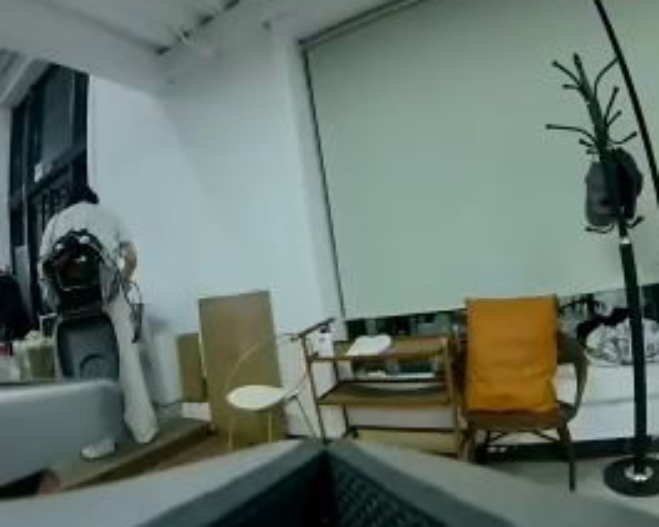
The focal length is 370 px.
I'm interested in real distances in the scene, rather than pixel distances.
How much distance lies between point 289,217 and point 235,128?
0.755 metres

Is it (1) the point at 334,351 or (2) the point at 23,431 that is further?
(1) the point at 334,351

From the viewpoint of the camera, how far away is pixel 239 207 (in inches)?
91.54

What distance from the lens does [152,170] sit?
8.918 feet

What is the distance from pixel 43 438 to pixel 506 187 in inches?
78.70

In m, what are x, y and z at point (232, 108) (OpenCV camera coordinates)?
(-0.644, -1.034, 2.343)

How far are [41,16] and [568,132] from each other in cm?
303.0

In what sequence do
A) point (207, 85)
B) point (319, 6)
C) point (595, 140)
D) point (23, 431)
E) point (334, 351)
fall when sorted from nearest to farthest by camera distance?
point (23, 431) < point (595, 140) < point (334, 351) < point (319, 6) < point (207, 85)

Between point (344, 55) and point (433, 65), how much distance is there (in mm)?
587

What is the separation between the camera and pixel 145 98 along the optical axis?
9.109ft

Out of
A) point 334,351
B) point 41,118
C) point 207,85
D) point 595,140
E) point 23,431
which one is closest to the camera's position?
point 23,431

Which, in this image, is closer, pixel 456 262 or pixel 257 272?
pixel 456 262

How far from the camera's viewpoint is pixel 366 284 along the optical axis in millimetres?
2153

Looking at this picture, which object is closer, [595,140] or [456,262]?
[595,140]

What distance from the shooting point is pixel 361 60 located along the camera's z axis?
2125mm

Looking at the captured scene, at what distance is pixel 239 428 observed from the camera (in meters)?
2.247

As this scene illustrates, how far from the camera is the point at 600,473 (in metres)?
1.311

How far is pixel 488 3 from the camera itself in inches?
69.08

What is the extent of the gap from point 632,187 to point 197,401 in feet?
8.906

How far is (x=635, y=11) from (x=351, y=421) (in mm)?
2676

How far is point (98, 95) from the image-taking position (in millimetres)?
3145

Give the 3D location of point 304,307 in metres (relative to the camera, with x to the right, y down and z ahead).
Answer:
(-0.140, 0.248, 2.122)

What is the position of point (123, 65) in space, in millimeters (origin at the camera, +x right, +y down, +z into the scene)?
(-1471, -1408, 2288)
